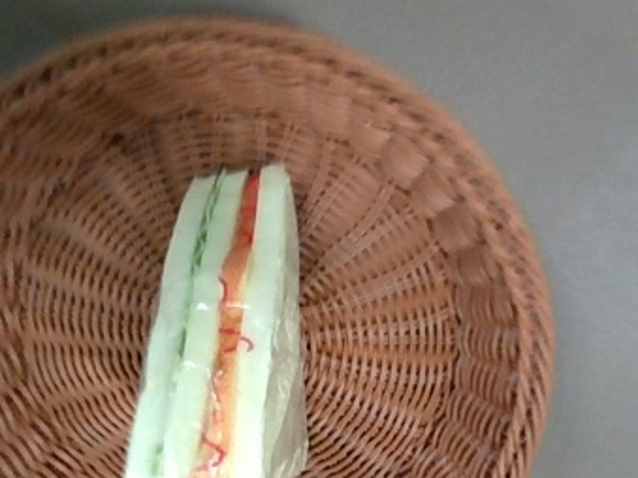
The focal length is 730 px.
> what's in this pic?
A plastic-wrapped sandwich with white bread and green and orange-red fillings lies in a round brown woven basket on a grey surface.
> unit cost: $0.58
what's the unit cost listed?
The unit cost is $0.58.
> how far away is the round reddish-brown wicker basket at (219,326) from the camera in this shot
(Unit: centimetres)
approx. 28.0 cm
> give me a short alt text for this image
Wrapped sandwich in a wicker basket
